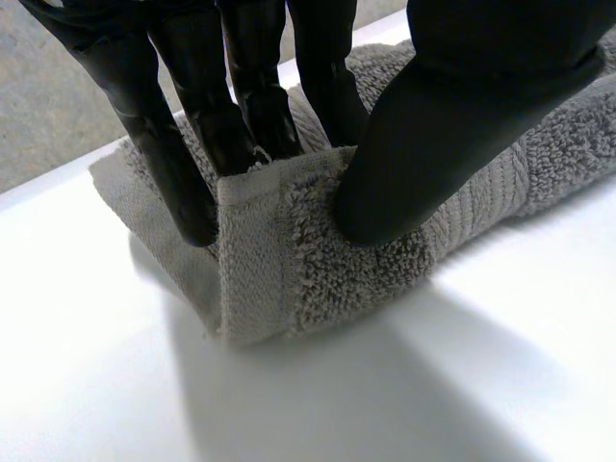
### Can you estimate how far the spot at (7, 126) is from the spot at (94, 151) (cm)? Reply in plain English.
approx 11.3 centimetres

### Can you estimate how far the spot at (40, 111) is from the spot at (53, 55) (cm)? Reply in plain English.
approx 8.2 centimetres

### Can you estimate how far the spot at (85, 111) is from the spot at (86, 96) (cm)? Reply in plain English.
approx 2.2 centimetres

